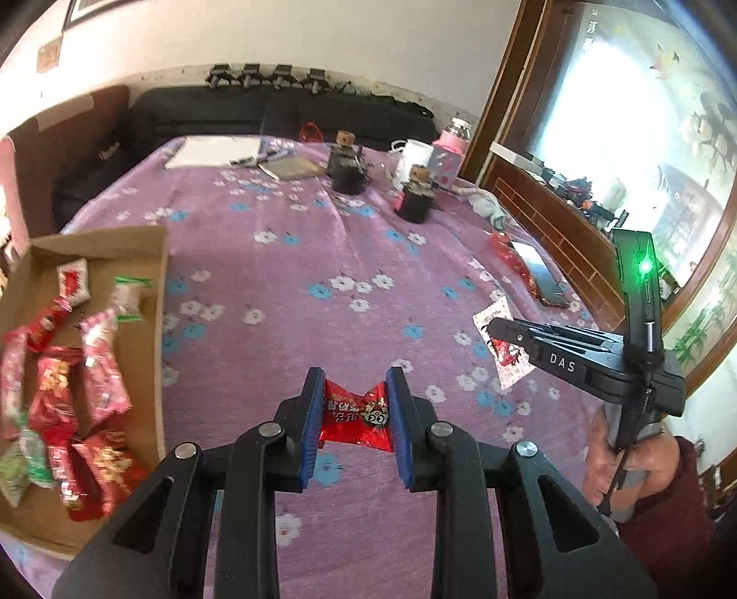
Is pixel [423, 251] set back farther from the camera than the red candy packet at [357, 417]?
Yep
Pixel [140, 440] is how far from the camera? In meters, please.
About 0.136 meters.
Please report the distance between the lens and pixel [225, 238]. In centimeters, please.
Around 31.1 centimeters.
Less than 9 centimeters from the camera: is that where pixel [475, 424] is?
Nope
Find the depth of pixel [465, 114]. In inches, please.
Its depth is about 61.4 inches.
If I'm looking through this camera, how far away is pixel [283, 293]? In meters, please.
I'd estimate 0.276 meters.
